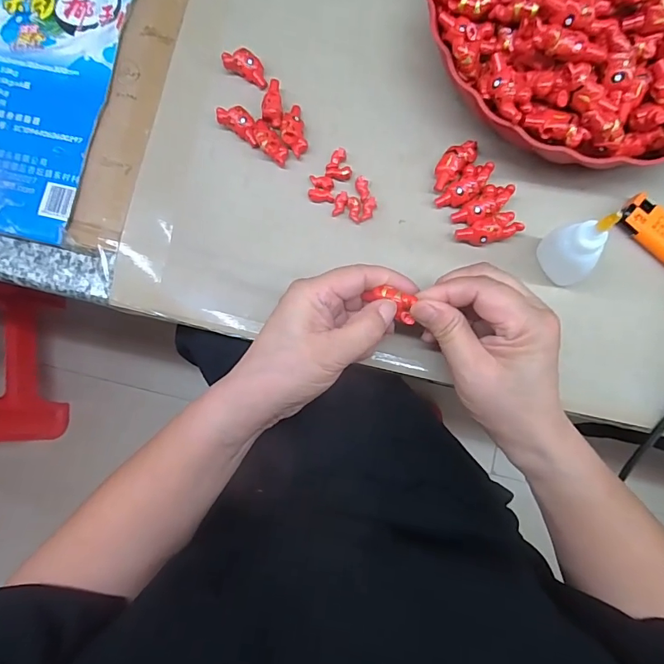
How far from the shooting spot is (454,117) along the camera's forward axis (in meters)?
0.322

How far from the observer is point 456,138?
321mm

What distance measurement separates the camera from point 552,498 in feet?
0.873

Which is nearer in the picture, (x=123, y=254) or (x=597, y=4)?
(x=597, y=4)

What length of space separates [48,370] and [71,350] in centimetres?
7.1

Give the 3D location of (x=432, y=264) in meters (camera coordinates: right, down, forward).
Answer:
(0.070, -0.047, 0.308)

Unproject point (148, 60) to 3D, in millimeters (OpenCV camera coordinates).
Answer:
(-142, -211, 346)

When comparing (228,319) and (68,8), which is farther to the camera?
(68,8)

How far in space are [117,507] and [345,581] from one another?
0.146 metres

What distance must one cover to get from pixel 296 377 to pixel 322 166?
165 mm

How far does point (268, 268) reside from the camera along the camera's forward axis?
321 millimetres

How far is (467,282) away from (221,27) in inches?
11.08

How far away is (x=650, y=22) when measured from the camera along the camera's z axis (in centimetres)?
25.0

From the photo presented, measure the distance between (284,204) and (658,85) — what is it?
23.9 centimetres

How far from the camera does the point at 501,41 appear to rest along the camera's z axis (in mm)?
277

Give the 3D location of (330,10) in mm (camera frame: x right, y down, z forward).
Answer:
(-1, -248, 344)

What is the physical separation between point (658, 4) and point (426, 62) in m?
0.139

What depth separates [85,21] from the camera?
34.9 cm

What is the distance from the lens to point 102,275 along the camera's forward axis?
0.331 m

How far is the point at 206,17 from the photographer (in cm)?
34.8
